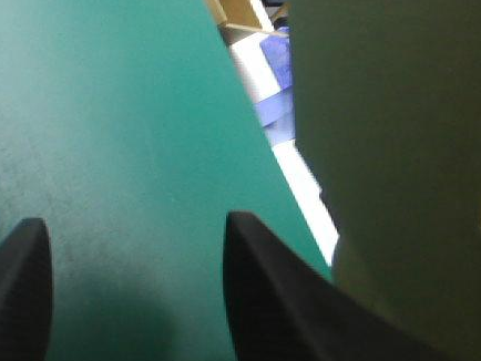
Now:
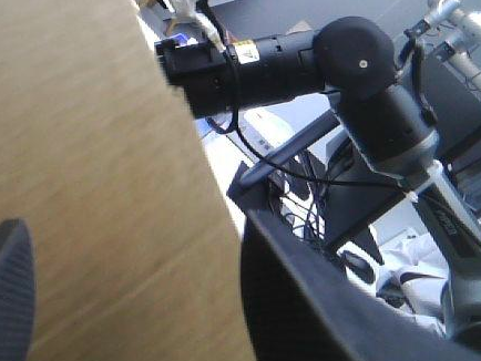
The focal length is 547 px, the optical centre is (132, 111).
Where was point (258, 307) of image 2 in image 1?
on the gripper
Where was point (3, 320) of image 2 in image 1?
on the gripper
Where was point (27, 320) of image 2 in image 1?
on the gripper
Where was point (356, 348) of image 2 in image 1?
on the gripper
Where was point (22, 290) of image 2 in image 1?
on the gripper
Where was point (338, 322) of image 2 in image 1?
on the gripper
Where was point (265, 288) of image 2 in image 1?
on the gripper
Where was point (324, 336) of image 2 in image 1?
on the gripper
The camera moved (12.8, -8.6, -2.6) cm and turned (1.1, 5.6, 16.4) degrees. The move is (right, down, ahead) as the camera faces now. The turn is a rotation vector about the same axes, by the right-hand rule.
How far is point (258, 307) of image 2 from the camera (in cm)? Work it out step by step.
In image 1: it moves with the camera, so can't triangulate
Depth: about 10.6 cm
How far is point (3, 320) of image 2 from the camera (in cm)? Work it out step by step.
In image 1: it moves with the camera, so can't triangulate
Depth: about 9.6 cm
